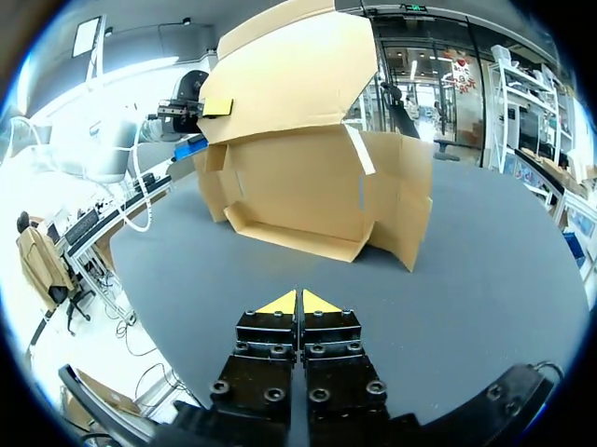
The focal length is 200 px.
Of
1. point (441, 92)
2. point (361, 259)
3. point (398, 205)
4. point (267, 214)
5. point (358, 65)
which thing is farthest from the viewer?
point (441, 92)

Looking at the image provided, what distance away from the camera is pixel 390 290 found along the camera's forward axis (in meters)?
0.172

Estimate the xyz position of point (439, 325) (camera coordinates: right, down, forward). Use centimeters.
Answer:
(12.3, 9.0, 12.4)

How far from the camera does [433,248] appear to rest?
203mm

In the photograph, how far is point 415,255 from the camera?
172 millimetres

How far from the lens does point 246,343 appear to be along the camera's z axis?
69mm

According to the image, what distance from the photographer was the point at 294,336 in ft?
0.252

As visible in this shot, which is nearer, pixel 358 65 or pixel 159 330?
pixel 358 65

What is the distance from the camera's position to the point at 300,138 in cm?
20.4

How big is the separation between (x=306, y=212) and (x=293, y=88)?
0.157m

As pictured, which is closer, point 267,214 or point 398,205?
point 398,205

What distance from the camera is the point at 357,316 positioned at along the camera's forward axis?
0.157m

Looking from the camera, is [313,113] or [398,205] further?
[398,205]

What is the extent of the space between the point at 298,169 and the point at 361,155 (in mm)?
93

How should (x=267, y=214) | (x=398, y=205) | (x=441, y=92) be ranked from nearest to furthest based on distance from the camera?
(x=398, y=205)
(x=267, y=214)
(x=441, y=92)

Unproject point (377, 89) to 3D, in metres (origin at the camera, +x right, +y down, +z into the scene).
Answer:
(0.930, -1.628, 1.843)

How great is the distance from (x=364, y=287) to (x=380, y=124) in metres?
2.605

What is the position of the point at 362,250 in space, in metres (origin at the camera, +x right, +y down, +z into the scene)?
(0.075, 0.032, 0.229)

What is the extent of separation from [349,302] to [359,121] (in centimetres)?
263.1

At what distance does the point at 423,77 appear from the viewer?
10.314 feet

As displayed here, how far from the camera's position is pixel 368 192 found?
20.0 centimetres

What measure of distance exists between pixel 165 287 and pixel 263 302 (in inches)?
6.14

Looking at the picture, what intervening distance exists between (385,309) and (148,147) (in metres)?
3.320
